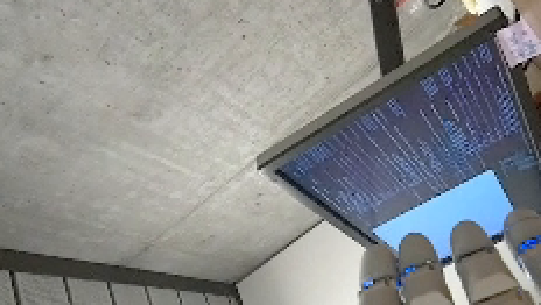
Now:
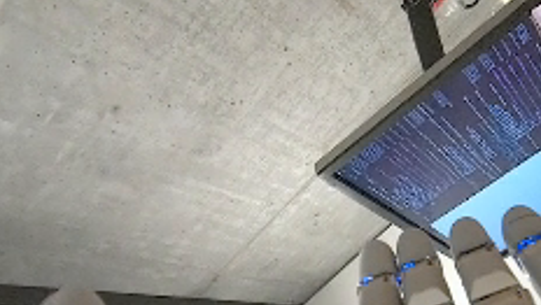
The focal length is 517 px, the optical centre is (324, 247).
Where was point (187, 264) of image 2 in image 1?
[116, 231]
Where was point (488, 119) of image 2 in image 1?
[440, 134]
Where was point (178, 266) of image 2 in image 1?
[105, 232]
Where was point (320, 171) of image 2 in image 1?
[262, 164]
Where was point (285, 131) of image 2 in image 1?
[234, 106]
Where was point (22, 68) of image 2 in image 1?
out of view
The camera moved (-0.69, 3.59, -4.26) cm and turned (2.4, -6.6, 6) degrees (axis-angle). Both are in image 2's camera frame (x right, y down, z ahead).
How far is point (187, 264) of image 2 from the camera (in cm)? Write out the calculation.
Match in image 1: (116, 231)
Lens distortion: small
Corrected for the turn = (116, 231) rotated by (-2.4, 6.6, -6) degrees = (183, 271)
Shift in y = 271 - 264 = 7 px, too small to triangulate
Estimated depth ≈ 209.2 cm
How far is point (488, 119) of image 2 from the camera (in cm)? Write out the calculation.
Match in image 1: (440, 134)
Lens distortion: small, but non-square pixels can throw off triangulation
Estimated depth ≈ 80.9 cm
